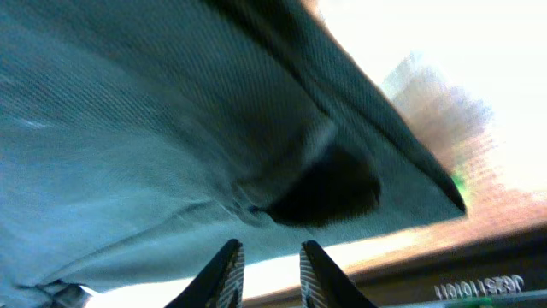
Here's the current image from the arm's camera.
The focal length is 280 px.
the fabric seen at (171, 128) observed depth	9.6 cm
gripper centering move for the fabric seen at (171, 128)	left 3.4 cm, up 3.9 cm
